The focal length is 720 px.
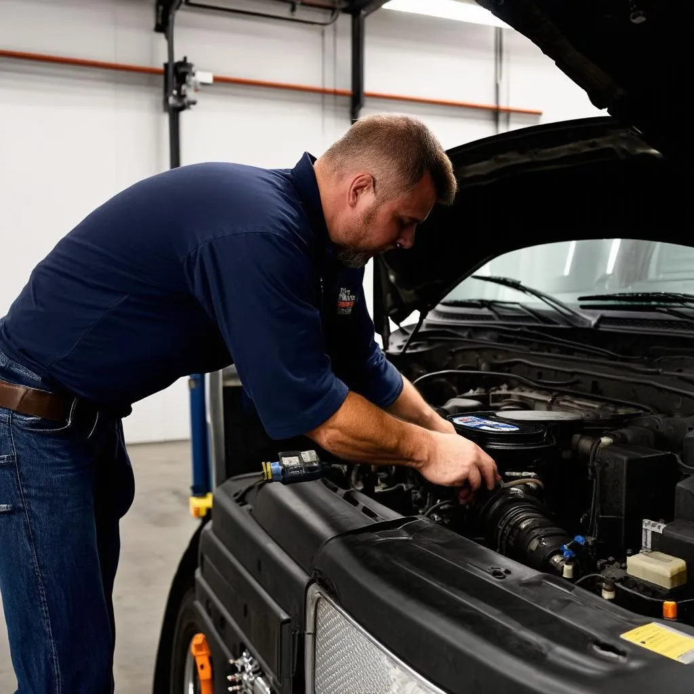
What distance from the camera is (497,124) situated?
750cm

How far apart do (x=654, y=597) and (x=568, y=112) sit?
752cm

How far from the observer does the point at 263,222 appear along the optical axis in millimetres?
1304

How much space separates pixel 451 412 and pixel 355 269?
0.53m

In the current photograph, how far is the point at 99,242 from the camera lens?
1.50m

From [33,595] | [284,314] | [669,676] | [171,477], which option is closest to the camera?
[669,676]

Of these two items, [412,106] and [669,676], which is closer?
[669,676]

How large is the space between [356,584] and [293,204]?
0.73m

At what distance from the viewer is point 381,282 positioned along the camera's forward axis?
2342 millimetres

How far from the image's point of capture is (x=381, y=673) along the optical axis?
3.76ft

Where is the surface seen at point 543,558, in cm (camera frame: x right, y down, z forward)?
(36, 39, 132)

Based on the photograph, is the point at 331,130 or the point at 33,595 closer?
the point at 33,595

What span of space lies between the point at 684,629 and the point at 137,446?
561 centimetres

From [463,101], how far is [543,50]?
6.40 m

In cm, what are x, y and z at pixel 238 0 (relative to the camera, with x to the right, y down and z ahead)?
(-95, -302, 629)

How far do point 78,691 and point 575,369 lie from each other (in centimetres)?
149

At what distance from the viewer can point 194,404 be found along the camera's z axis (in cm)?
420

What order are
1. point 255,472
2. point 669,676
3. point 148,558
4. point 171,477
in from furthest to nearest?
point 171,477
point 148,558
point 255,472
point 669,676

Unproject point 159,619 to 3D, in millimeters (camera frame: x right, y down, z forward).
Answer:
(-792, 1150, 3053)

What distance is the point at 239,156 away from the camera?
6.38m

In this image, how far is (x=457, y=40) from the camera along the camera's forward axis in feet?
23.7

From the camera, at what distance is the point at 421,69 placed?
7.08 metres

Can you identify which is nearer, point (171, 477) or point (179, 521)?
point (179, 521)
